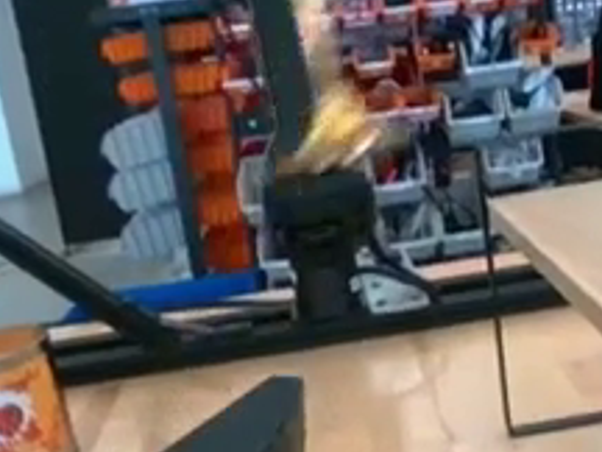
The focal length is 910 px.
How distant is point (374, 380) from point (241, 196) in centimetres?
194.9

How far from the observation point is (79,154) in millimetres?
3924

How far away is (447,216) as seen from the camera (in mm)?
2431

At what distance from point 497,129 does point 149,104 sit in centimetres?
116.4

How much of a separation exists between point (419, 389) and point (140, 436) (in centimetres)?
19.9

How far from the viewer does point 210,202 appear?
286.8 cm

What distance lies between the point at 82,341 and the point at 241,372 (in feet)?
0.539

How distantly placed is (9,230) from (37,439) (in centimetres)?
21.1

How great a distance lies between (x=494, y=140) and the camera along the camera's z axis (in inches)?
92.36

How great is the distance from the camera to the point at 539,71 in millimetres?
2313

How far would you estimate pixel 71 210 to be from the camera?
398.4 cm

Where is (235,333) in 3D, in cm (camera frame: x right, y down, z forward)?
(-5.3, 9.0, 75.6)

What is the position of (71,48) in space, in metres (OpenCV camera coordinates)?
(-0.943, -0.730, 3.852)

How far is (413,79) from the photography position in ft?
7.915

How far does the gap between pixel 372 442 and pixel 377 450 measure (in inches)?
0.57

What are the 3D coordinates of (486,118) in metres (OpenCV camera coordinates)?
(0.485, -0.277, 2.328)

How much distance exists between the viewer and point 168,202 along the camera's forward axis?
294.2 cm

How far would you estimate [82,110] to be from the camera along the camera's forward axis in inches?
152.81
